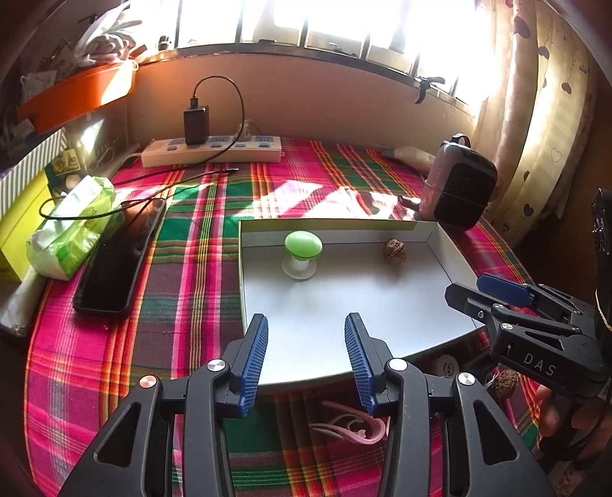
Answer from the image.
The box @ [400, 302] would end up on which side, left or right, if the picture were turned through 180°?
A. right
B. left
B.
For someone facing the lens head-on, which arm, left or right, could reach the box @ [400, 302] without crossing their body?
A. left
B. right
A.
